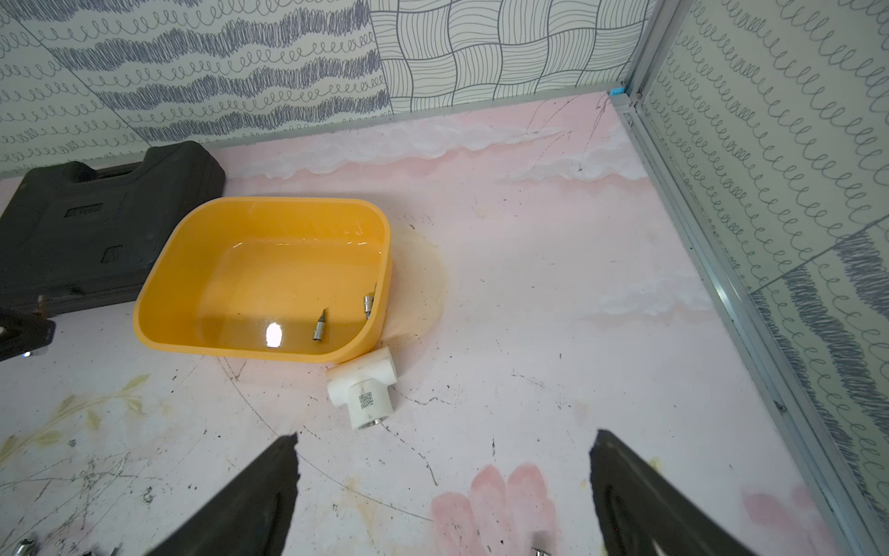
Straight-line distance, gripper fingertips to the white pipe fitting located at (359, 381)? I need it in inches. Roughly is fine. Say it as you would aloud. eight inches
